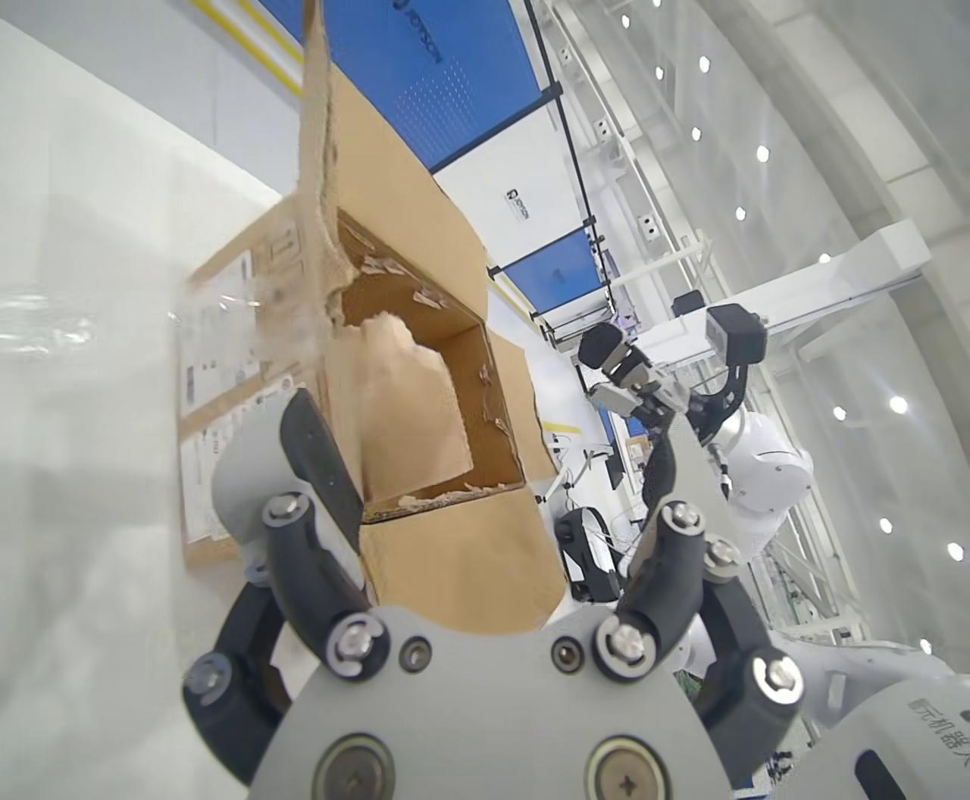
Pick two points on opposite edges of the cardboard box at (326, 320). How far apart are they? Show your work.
Actual span ≈ 33.8 cm
Opposite edges: (180, 328), (486, 312)
Span in pixels = sqrt((486 - 180)^2 + (328 - 312)^2) = 306 px
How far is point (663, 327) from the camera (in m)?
6.556
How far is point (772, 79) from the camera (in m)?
5.998
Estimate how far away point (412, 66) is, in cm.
179.3
